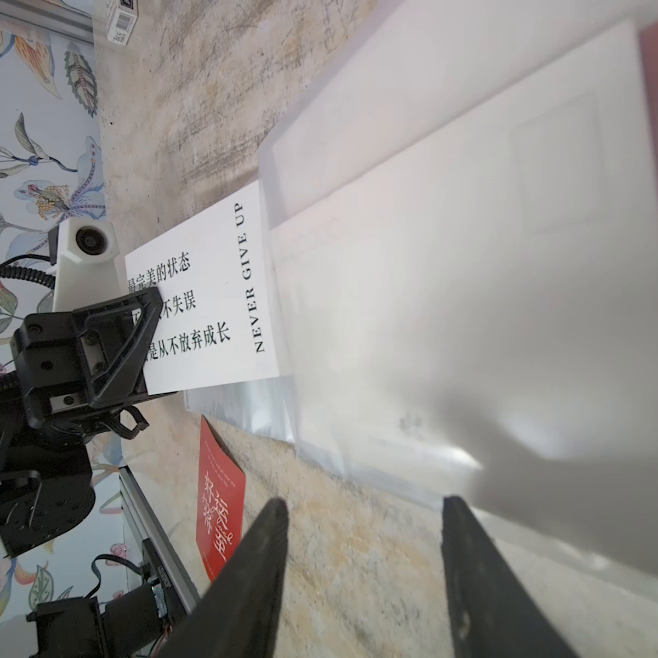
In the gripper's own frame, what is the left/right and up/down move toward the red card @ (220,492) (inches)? left by 4.9, down by 7.1
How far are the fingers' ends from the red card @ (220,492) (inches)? 10.6
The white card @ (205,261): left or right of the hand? left
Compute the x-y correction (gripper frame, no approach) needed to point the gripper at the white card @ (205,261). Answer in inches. left by 3.5, up by 0.9
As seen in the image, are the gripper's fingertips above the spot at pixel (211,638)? yes
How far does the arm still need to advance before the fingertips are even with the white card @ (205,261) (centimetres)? 13.0
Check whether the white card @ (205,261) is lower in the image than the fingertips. no
